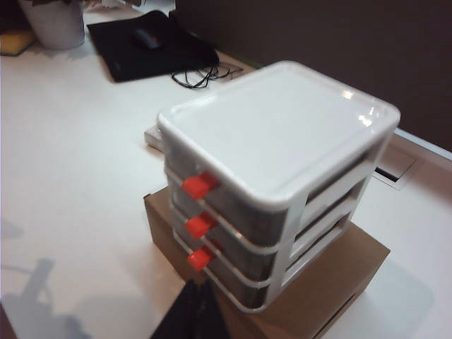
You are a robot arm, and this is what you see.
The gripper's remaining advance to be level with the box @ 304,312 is 0.123 m.
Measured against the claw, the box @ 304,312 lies right.
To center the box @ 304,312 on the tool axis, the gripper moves 0.074 m to the right and 0.187 m down.
